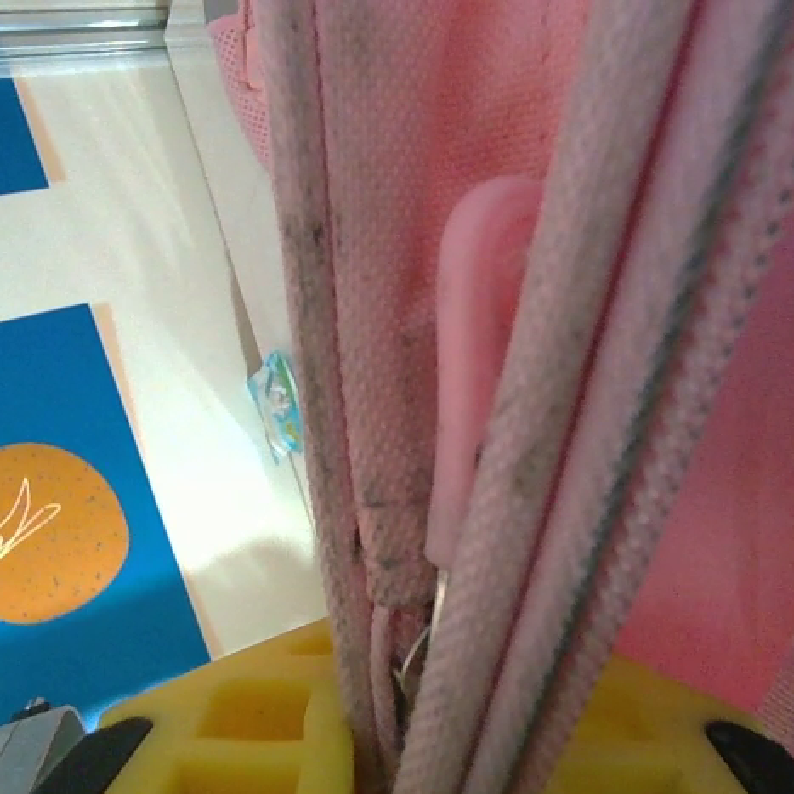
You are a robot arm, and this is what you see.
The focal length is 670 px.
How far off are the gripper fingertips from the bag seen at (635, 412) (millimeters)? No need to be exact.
56 mm
